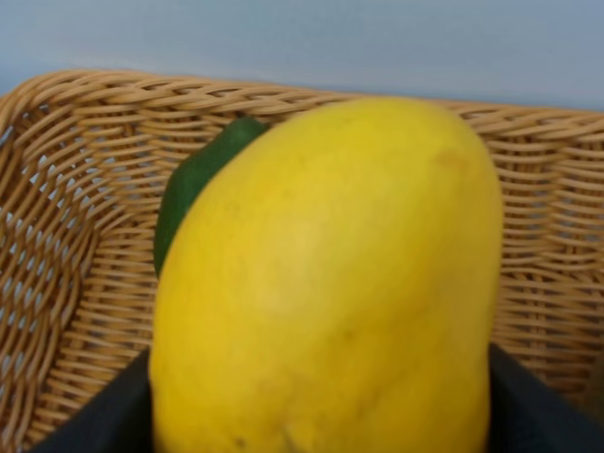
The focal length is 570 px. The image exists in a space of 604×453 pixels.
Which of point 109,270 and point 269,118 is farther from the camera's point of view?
point 109,270

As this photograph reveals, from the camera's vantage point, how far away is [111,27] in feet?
0.709

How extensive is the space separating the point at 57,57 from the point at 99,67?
0.056ft

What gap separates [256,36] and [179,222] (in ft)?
0.247

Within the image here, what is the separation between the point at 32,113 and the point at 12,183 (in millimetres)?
28

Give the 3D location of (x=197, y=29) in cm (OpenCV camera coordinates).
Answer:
(-3.8, -7.1, 21.0)

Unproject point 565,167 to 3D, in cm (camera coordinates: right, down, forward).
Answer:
(8.7, -1.9, 19.3)

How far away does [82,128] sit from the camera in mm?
225

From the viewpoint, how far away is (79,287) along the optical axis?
242mm

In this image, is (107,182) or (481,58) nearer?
(481,58)

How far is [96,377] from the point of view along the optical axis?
0.108 meters

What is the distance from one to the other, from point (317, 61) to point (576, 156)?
9.5 cm

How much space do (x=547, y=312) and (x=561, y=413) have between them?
0.126m

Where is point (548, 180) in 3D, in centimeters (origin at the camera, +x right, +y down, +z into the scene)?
(8.3, -1.6, 19.6)

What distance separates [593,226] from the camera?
0.204 metres

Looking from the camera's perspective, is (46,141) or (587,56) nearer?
(587,56)

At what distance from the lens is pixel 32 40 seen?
23.0cm

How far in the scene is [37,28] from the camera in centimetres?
22.3

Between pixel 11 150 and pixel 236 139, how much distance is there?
0.299ft

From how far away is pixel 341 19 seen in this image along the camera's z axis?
194 millimetres

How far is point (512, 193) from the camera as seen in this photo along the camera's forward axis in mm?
203
